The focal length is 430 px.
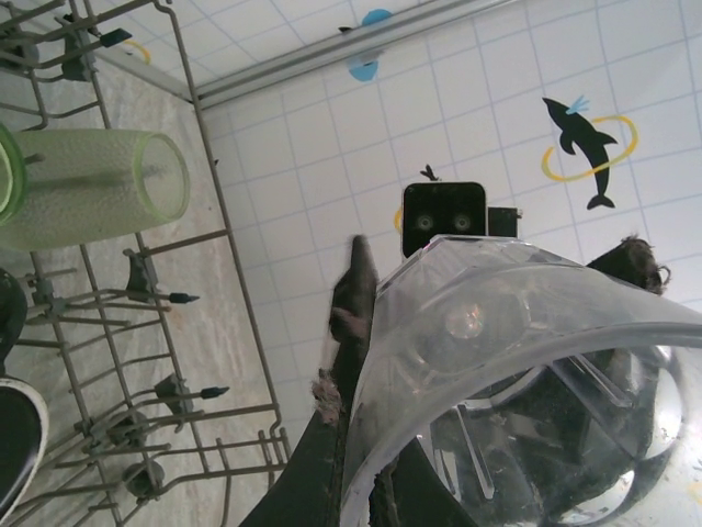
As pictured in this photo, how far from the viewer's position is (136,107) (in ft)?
1.712

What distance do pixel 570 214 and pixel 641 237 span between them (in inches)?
4.12

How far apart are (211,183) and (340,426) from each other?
640 millimetres

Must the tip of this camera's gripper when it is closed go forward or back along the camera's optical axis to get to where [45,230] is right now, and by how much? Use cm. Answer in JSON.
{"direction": "forward", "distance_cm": 17.0}

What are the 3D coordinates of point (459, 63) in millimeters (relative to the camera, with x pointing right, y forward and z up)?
(167, 654, 309)

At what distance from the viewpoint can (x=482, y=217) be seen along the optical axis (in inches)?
8.41

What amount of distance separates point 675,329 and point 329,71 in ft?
2.311

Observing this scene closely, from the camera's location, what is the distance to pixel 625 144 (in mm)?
621

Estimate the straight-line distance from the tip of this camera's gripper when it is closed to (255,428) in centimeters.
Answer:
57.5

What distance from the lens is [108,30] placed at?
1.656 feet

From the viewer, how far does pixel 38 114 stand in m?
0.354

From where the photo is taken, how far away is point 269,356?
760mm

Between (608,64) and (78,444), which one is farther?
(608,64)

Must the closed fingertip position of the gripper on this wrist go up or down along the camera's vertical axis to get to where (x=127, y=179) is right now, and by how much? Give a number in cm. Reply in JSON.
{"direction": "up", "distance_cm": 8.3}

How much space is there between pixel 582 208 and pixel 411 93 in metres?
0.314

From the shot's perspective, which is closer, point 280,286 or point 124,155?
point 124,155

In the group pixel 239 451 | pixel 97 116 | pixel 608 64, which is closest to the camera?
pixel 97 116

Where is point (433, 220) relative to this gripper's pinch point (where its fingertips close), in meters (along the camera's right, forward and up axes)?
(0.041, 0.121, 0.056)

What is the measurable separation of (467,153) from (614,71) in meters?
0.231

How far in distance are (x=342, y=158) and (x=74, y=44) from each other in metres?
0.425

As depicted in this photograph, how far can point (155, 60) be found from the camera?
1.966 feet

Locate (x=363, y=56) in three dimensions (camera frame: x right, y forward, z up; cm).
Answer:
(2.2, 67.9, 33.1)

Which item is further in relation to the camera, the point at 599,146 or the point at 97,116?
the point at 599,146

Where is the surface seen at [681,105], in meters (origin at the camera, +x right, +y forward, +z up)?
(0.470, 0.602, 0.226)

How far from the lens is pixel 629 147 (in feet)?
2.035

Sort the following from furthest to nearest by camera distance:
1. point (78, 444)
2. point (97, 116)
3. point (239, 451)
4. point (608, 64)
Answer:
point (608, 64) → point (239, 451) → point (97, 116) → point (78, 444)

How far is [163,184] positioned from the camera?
27.5 centimetres
